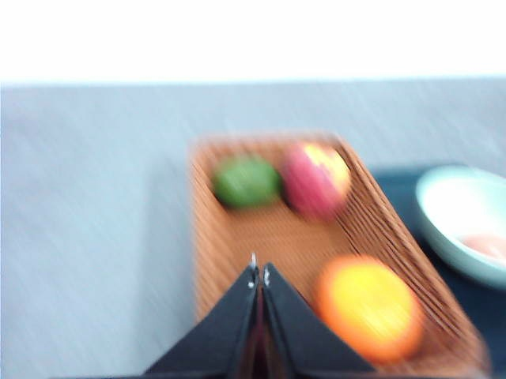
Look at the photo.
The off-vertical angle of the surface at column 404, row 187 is 87°.
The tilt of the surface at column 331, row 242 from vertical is 88°.
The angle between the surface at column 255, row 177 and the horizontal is 39°.
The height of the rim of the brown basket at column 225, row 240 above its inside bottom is 5.5 centimeters.
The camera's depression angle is 40°.
